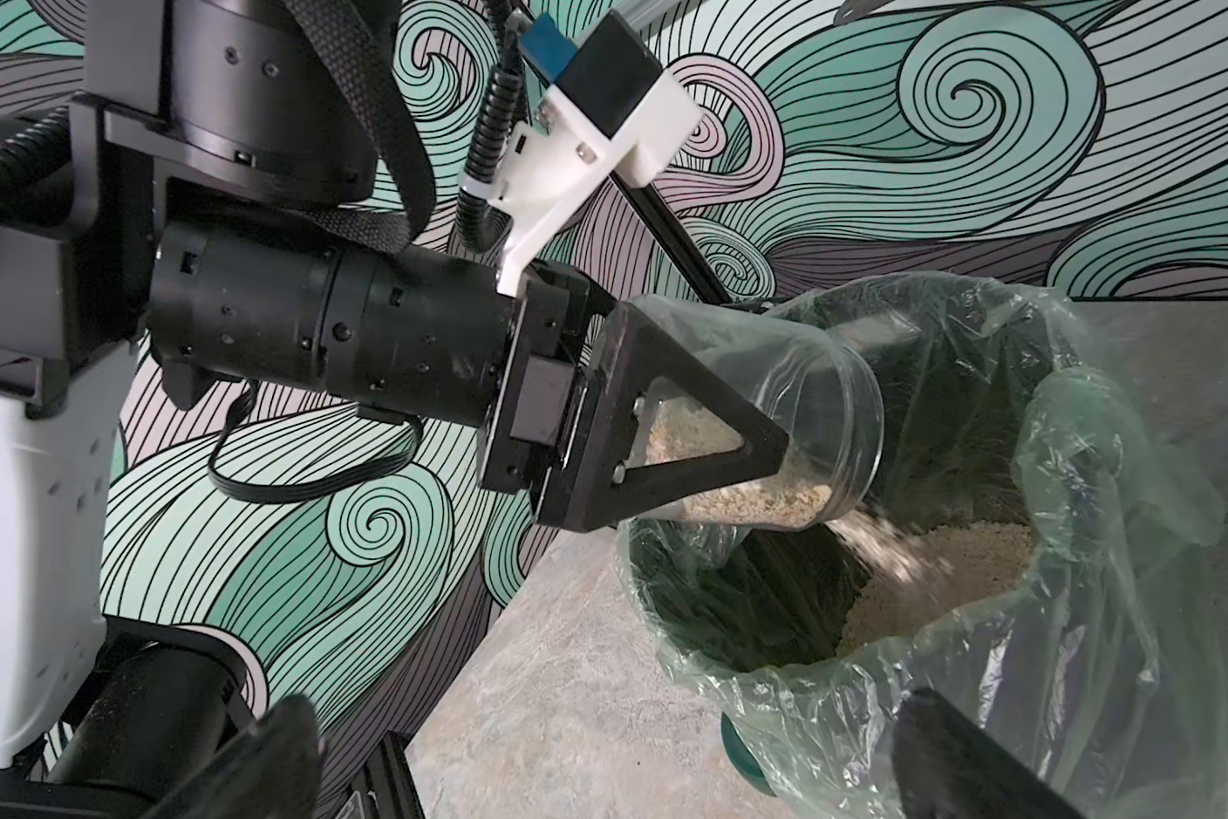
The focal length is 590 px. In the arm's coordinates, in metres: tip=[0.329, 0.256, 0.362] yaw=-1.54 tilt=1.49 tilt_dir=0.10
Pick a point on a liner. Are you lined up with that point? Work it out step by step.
Liner: pixel (1100, 505)
Where the gripper would land if it went straight down: below the image
Error right in the image ≈ 0.103 m
Error up in the image ≈ 0.079 m
Image right, in the arm's axes = (cos(yaw), sin(yaw)) = (cos(-1.54), sin(-1.54)) = (0.031, -1.000)
Image up, in the arm's axes = (-sin(yaw), cos(yaw)) = (1.000, 0.031)
Move = error right × image right + error up × image up = 0.103 × (0.031, -1.000) + 0.079 × (1.000, 0.031) = (0.082, -0.101) m
Target = tip + move = (0.329, 0.256) + (0.082, -0.101) = (0.411, 0.155) m
Distance to move = √(0.082² + (-0.101)²) = 0.130 m
Lined up (within 0.02 m)? 0.130 ≥ 0.02, so no
